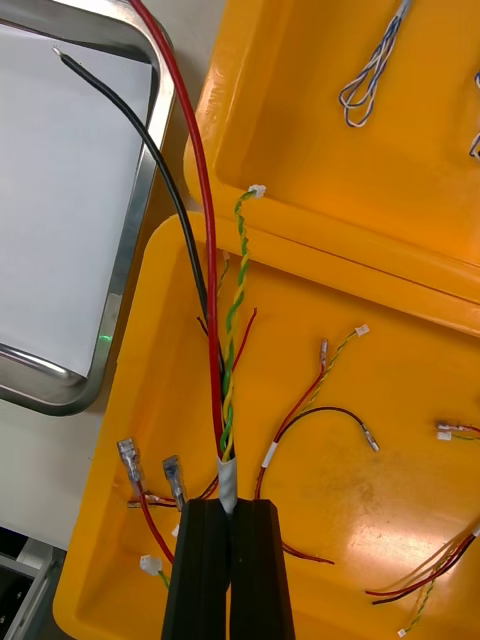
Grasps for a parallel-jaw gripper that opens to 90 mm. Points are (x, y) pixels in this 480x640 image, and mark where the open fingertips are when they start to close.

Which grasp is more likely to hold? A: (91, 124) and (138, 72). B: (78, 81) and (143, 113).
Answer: A

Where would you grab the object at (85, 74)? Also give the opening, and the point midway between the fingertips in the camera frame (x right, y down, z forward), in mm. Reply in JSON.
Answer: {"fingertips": [[89, 107], [113, 66]], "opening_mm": 28, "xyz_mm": [-80, -142, 239]}

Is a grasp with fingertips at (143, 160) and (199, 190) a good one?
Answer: No

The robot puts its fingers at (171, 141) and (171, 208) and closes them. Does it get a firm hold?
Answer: No

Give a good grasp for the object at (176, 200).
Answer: [[158, 201], [200, 175]]

